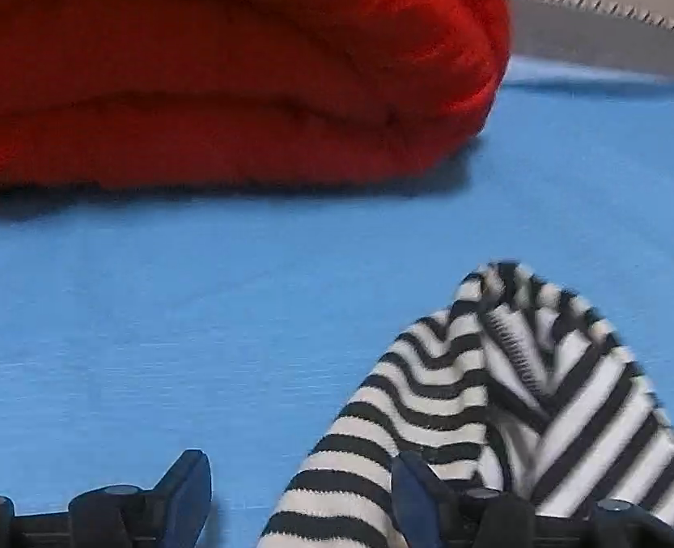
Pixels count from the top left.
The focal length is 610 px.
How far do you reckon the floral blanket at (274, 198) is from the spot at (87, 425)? I'd need a view that shows the floral blanket, and this one doesn't.
depth of the folded blanket at (63, 5) Estimated at 203 millimetres.
